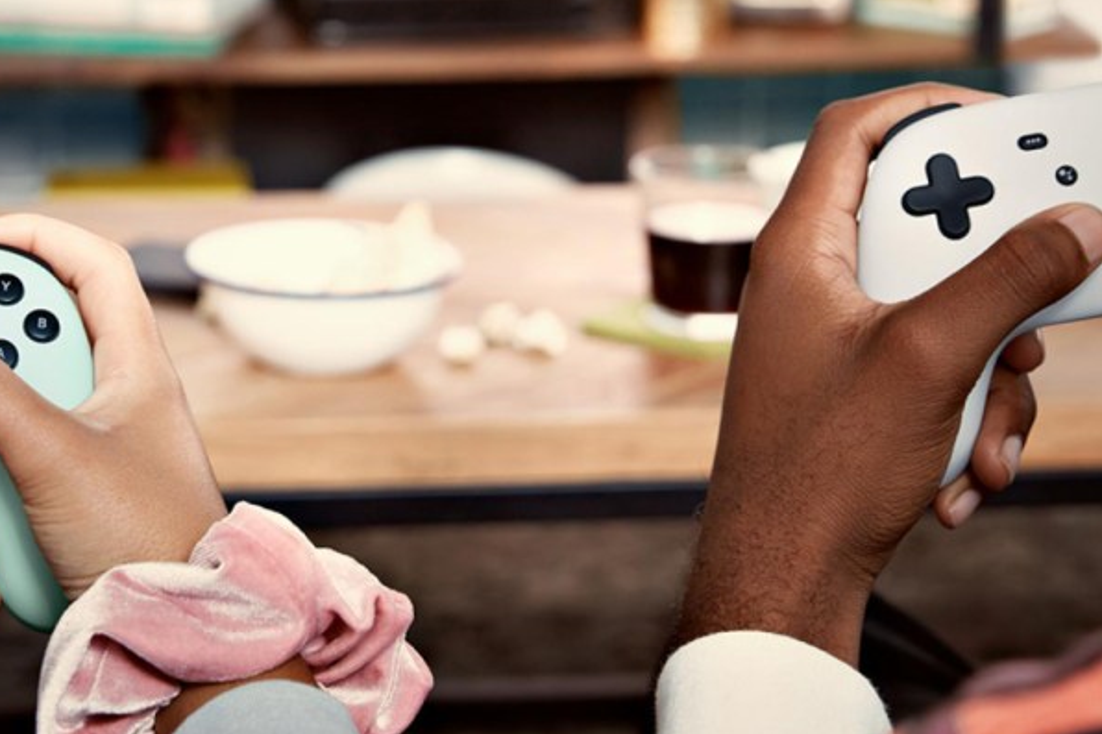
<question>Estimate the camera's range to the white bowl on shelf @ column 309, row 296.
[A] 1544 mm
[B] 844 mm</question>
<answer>A</answer>
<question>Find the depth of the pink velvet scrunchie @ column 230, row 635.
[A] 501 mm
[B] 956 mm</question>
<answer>B</answer>
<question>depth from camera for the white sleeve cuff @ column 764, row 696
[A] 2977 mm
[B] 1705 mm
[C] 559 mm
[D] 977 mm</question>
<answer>D</answer>
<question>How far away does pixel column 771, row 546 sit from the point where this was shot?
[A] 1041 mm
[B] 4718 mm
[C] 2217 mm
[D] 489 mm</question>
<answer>A</answer>
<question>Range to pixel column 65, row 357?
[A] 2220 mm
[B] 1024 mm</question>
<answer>B</answer>
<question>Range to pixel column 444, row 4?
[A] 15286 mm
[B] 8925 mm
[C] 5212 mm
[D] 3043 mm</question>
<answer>D</answer>
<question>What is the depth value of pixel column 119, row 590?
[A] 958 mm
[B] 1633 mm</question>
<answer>A</answer>
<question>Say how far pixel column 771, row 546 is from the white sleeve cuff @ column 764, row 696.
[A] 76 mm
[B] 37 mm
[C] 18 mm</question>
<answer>A</answer>
